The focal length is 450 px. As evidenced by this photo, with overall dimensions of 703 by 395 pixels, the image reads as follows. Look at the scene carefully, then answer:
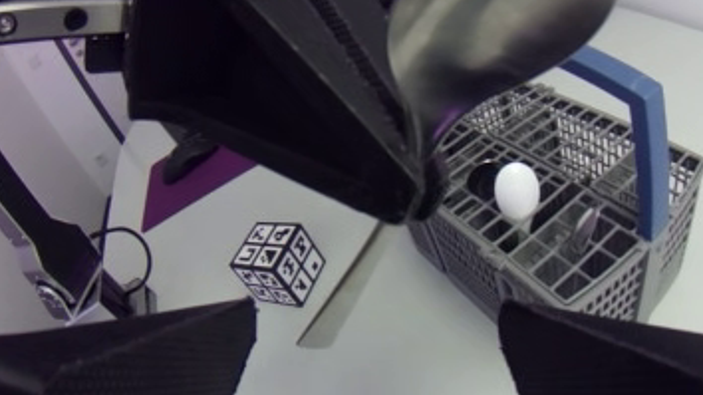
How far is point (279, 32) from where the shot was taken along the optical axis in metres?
0.080

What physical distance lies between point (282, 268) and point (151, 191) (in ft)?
1.657

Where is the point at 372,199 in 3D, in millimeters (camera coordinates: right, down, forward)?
(4, 0, 80)

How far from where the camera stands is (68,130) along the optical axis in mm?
2424

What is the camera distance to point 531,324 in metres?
0.088

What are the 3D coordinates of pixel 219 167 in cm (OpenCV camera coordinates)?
(-22.6, -5.0, 75.1)

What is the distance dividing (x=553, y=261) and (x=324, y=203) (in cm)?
35.7

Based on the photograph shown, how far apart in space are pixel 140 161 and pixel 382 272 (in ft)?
2.441

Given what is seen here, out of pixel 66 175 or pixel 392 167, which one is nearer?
pixel 392 167

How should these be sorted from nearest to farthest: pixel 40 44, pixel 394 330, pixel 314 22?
pixel 314 22 < pixel 394 330 < pixel 40 44

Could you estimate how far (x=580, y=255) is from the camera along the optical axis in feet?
0.725

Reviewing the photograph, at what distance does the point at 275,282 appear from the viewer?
42.4 cm

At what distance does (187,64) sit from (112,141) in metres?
2.907

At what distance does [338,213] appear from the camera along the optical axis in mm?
530

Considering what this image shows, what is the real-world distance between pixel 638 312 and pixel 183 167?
2.374ft

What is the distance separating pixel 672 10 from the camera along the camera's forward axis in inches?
21.98

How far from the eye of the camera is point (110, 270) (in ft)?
2.142

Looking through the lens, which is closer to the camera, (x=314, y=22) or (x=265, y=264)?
(x=314, y=22)

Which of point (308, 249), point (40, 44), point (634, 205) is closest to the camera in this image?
point (634, 205)

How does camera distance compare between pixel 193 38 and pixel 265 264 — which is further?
pixel 265 264

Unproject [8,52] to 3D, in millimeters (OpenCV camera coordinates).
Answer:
(-2089, -857, 2045)

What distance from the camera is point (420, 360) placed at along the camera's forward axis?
0.347 metres

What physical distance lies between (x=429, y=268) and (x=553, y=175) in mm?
175
